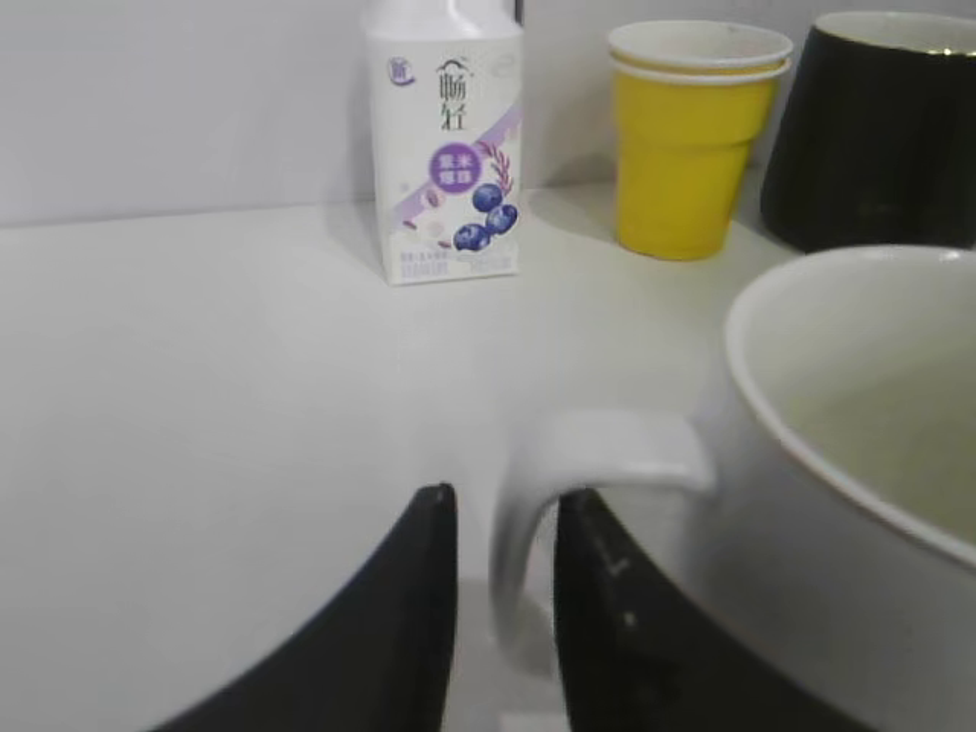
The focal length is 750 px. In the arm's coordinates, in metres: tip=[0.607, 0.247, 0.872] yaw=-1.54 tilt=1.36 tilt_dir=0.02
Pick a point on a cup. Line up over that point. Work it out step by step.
Cup: at (873, 163)
Spot straight below the gripper: (493, 728)
Error right in the picture ≈ 0.148 m
Error up in the picture ≈ 0.209 m
Picture right, in the arm's axes = (cos(yaw), sin(yaw)) = (cos(-1.54), sin(-1.54)) = (0.031, -1.000)
Picture up, in the arm's axes = (-sin(yaw), cos(yaw)) = (1.000, 0.031)
Move = error right · picture right + error up · picture up = 0.148 · (0.031, -1.000) + 0.209 · (1.000, 0.031) = (0.214, -0.142) m
Target = tip + move = (0.607, 0.247) + (0.214, -0.142) = (0.821, 0.105) m
Length of the move = √(0.214² + (-0.142)²) = 0.257 m
Lined up to begin with (within 0.02 m)? 0.257 ≥ 0.02, so no
